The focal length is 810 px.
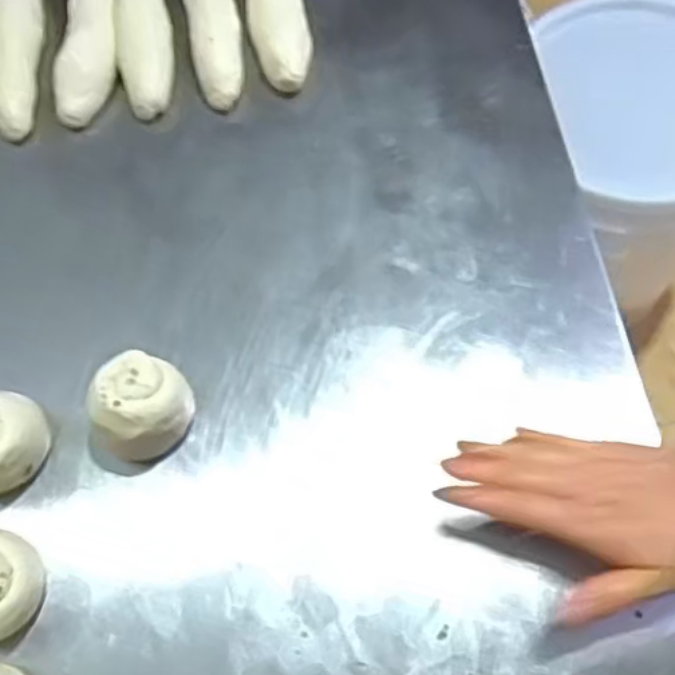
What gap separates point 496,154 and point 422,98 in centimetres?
8.0

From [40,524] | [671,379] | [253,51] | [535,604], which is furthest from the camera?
[671,379]

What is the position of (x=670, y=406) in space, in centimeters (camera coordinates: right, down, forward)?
(53.4, 11.1, 128.9)

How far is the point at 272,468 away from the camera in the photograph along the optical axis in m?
0.53

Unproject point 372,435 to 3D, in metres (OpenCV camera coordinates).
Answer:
(0.023, 0.065, 0.532)

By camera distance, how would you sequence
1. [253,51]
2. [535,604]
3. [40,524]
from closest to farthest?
[535,604] < [40,524] < [253,51]

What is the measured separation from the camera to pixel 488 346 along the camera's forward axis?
1.795 ft

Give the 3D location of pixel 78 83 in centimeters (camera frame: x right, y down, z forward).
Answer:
(-19.8, -19.4, 62.8)

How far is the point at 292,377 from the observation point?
0.55 m

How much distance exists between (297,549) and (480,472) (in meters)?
0.12

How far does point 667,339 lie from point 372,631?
1024 mm

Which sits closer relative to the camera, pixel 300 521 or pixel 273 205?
pixel 300 521

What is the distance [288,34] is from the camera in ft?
2.08

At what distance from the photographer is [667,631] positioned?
46.0cm

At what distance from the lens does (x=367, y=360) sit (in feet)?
1.80

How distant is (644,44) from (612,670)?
89.4 centimetres

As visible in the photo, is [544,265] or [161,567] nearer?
[161,567]

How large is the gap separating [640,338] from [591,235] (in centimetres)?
84.5

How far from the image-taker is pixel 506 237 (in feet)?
1.87

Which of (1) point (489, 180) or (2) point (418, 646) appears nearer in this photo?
(2) point (418, 646)

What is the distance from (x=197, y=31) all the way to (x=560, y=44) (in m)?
0.62

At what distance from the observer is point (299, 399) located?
54.2 centimetres

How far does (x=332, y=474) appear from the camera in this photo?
0.52 metres
